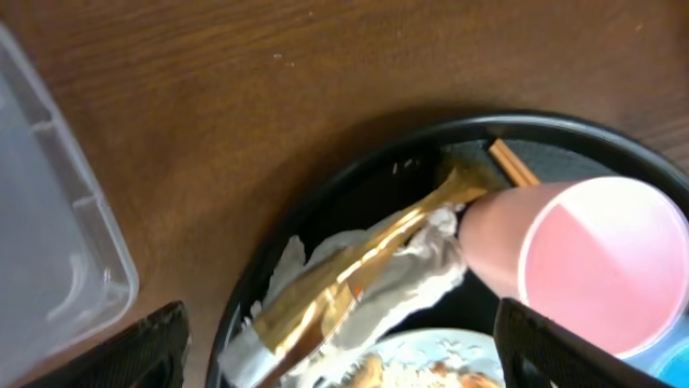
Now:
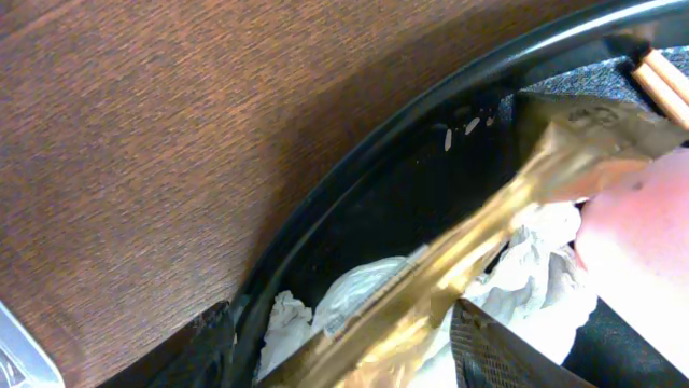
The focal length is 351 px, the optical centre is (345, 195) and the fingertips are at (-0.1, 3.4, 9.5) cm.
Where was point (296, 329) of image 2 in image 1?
[295, 267]
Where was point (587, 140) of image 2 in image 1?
[466, 179]
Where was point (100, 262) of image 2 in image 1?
[182, 212]
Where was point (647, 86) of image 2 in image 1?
[496, 157]
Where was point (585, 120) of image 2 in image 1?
[466, 170]
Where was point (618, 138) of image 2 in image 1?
[478, 180]
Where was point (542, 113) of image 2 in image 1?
[449, 163]
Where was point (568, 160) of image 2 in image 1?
[458, 185]
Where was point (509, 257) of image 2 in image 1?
[419, 237]
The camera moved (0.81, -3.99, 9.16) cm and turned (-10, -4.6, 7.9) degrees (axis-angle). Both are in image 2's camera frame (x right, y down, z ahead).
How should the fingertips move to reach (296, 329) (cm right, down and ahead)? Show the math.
Match in image 1: (295, 267)
Lens distortion: small
Corrected for the turn = (295, 267) rotated by (10, 4.6, -7.9) degrees = (330, 209)
Parallax in y = 209 − 329 = -120 px
Pixels from centre = 209 − 195 = 14 px
Depth = (focal length × move down − pixels from centre × move ahead) ÷ parallax = (351 × (-3.99) − 14 × 9.16) ÷ (-120) = (-1400.49 − 128.24) ÷ (-120) = -1528.73 ÷ (-120) = 12.7 cm
Right of the camera = (x − centre x) × depth ÷ focal length = (296 − 345) × 12.7 ÷ 351 = -1.8 cm
Down from the camera = (y − centre y) × depth ÷ focal length = (329 − 195) × 12.7 ÷ 351 = 4.8 cm
From the fingertips = (right, down, depth) − fingertips = (-1.8, 4.8, 12.7) − (-0.1, 3.4, 9.5) = (-1.7, 1.4, 3.2) cm
Would the fingertips close on that exact spot? no
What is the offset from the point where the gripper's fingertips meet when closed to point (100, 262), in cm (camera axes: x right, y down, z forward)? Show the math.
Match in image 1: (182, 212)
Lens distortion: small
Corrected for the turn = (182, 212) rotated by (10, 4.6, -7.9) degrees = (214, 171)
Parallax in x = 214 − 100 = 114 px
Pixels from centre = 214 − 345 = -131 px
Depth = (focal length × move right − pixels from centre × move ahead) ÷ parallax = (351 × 0.81 − (-131) × 9.16) ÷ 114 = (284.31 − (-1199.96)) ÷ 114 = 1484.27 ÷ 114 = 13.0 cm
Right of the camera = (x − centre x) × depth ÷ focal length = (100 − 345) × 13.0 ÷ 351 = -9.1 cm
Down from the camera = (y − centre y) × depth ÷ focal length = (262 − 195) × 13.0 ÷ 351 = 2.5 cm
From the fingertips = (right, down, depth) − fingertips = (-9.1, 2.5, 13.0) − (-0.1, 3.4, 9.5) = (-9.0, -0.9, 3.5) cm
Would the fingertips close on that exact spot? no
